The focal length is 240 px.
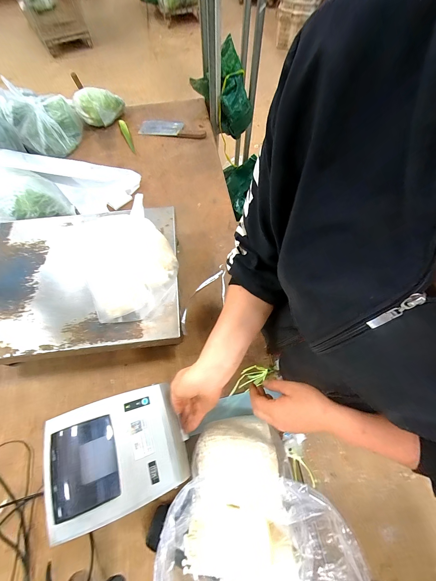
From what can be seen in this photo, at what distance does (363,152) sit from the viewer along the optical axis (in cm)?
18.2

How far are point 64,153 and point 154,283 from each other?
81.6cm

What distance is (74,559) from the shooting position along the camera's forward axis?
46.0 centimetres

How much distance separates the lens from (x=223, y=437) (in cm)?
43.9

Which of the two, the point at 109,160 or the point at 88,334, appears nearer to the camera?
the point at 88,334

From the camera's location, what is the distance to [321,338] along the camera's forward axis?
26.0 cm

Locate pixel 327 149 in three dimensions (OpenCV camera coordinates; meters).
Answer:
(0.091, -0.118, 0.198)

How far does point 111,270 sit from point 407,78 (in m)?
0.52

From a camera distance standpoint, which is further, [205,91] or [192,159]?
[205,91]

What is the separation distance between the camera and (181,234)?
0.79 metres

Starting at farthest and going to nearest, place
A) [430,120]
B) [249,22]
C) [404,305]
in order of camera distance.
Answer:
[249,22]
[404,305]
[430,120]

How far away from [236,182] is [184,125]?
1.191 feet

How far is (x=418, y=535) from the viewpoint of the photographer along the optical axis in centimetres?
102.5

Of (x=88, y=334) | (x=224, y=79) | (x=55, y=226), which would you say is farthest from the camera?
(x=224, y=79)

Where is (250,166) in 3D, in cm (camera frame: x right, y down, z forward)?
(16.2, -62.6, 119.6)

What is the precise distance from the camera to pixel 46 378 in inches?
23.59

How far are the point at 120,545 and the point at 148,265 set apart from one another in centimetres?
57.6

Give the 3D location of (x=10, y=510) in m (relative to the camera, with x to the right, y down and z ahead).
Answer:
(-0.419, 0.446, 0.478)

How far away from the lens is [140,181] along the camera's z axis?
86.2cm

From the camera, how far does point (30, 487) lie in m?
0.50

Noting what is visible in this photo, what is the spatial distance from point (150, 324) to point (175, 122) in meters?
0.97

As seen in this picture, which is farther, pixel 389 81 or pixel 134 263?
pixel 134 263

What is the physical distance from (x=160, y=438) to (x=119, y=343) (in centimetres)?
20.8
